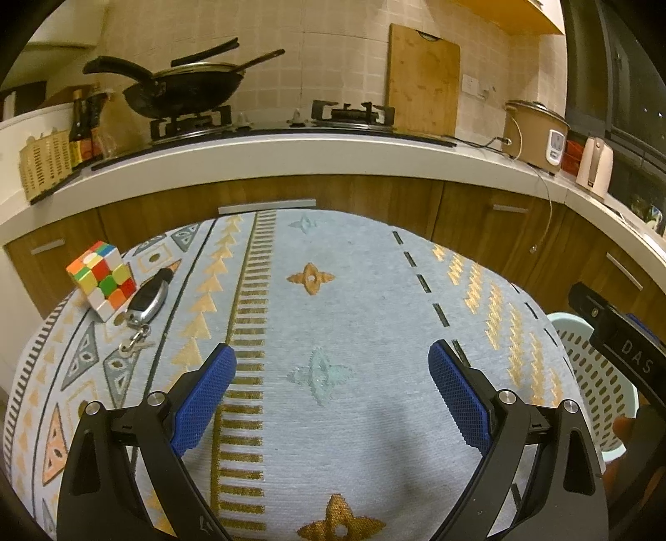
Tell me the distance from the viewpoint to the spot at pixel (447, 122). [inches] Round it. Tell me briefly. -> Roughly 32 inches.
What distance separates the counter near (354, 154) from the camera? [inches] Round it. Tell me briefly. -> Looks like 13 inches.
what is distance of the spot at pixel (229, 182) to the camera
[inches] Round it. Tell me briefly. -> Its depth is about 12 inches.
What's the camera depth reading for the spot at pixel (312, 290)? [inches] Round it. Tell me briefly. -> Maybe 9 inches.
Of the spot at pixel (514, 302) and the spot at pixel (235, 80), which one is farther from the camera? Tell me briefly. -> The spot at pixel (235, 80) sits farther back.
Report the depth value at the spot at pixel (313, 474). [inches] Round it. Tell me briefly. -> Roughly 4 inches.
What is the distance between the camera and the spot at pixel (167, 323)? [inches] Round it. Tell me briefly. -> 7 inches or so.
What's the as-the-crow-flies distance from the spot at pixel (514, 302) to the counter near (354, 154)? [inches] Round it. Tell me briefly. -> That's roughly 11 inches.
